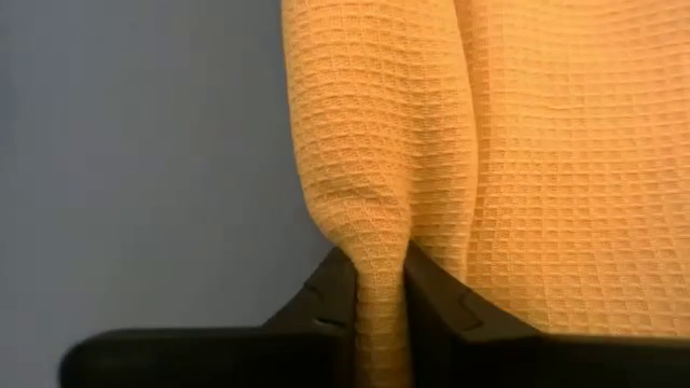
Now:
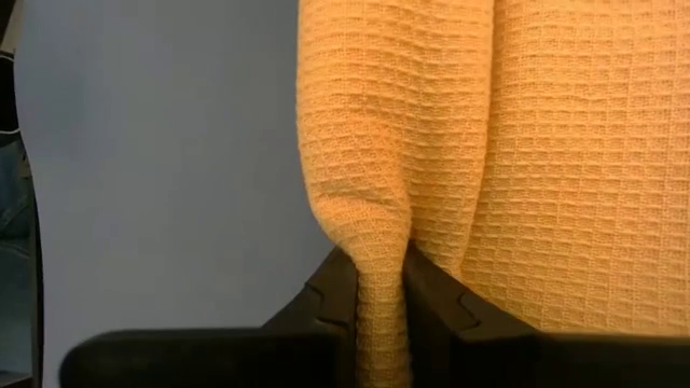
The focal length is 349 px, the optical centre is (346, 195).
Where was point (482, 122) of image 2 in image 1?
[471, 128]
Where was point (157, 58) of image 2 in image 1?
[131, 44]
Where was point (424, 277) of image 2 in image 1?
on the gripper
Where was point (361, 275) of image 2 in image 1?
on the gripper
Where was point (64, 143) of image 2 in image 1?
out of view
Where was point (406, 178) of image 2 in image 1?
[405, 177]
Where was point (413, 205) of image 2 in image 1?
[412, 203]
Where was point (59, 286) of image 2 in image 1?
out of view
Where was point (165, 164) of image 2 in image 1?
[129, 159]
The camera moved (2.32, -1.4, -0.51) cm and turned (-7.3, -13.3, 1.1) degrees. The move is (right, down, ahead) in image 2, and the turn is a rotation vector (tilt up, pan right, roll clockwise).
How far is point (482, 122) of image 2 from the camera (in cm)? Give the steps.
In image 1: (471, 128)
Lens distortion: small
Corrected for the turn = (471, 128) rotated by (7.3, 13.3, -1.1) degrees = (578, 65)
Disparity in x = 578 - 482 = 96 px
Pixels from centre = 578 - 346 = 232 px
Depth = (focal length * move right - pixels from centre * move ahead) / disparity = (349 * 2.32 - 232 * (-0.51)) / 96 = (809.68 - (-118.32)) / 96 = 928 / 96 = 9.7 cm
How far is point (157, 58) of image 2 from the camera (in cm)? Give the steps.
In image 1: (131, 44)
Lens distortion: small
Corrected for the turn = (131, 44) rotated by (7.3, 13.3, -1.1) degrees = (218, 11)
Disparity in x = 218 - 157 = 61 px
Pixels from centre = 218 - 346 = -128 px
Depth = (focal length * move right - pixels from centre * move ahead) / disparity = (349 * 2.32 - (-128) * (-0.51)) / 61 = (809.68 - 65.28) / 61 = 744.4 / 61 = 12.2 cm
